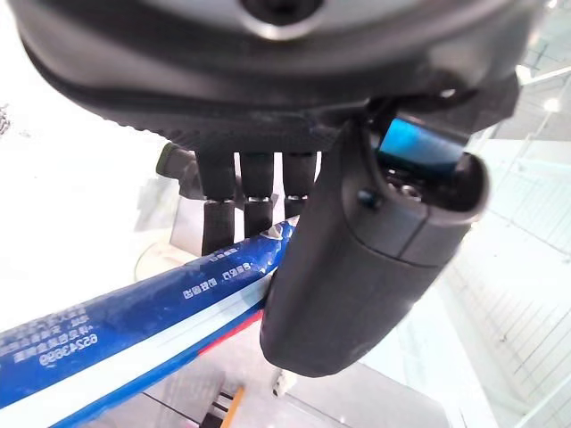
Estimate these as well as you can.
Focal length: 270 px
<question>Checking: how far is pixel 109,144 from my camera right now in centimeters?</question>
<answer>Looks like 36.1 centimeters.</answer>
<question>Given pixel 299,244 and pixel 211,204, return the one farther from the camera.</question>
<answer>Pixel 211,204 is farther.</answer>
<question>Compute the depth of pixel 45,123 in camera coordinates. Report lengths in centimeters.</question>
<answer>About 34.6 centimeters from the camera.</answer>
<question>What distance is pixel 28,337 from the camera at in centimeters?</question>
<answer>Its depth is about 6.8 centimeters.</answer>
<question>How far away from the viewer does pixel 156,127 sit in centimeters?</question>
<answer>Looks like 6.4 centimeters.</answer>
